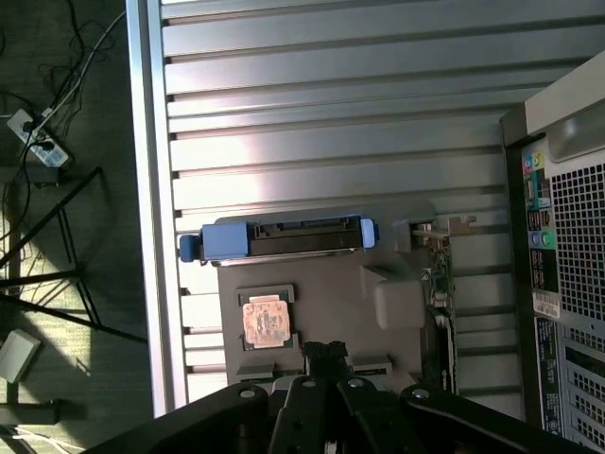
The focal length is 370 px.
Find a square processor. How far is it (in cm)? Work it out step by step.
Pixel: (263, 321)
Edges: (264, 296), (268, 348)
Span in pixels = sqrt((268 - 264)^2 + (348 - 296)^2) = 52 px
Physical span ≈ 4.9 cm
Depth = focal length * physical span / span in pixels = 370 * 4.9 / 52 = 34.9 cm
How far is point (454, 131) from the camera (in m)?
0.367
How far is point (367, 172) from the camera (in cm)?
37.0
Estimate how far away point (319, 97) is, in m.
0.373
